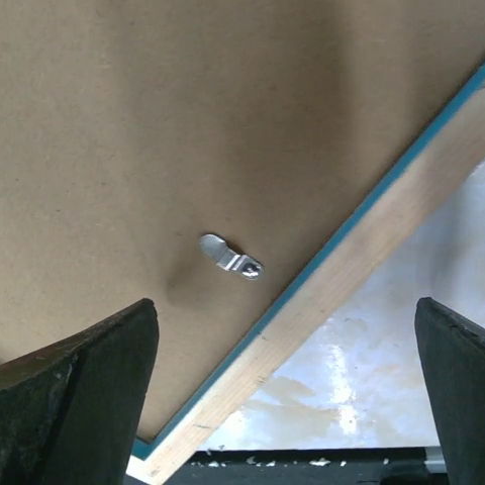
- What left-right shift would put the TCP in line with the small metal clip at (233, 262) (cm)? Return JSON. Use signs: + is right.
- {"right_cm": -2}
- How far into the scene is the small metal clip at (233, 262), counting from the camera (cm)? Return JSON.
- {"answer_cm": 15}
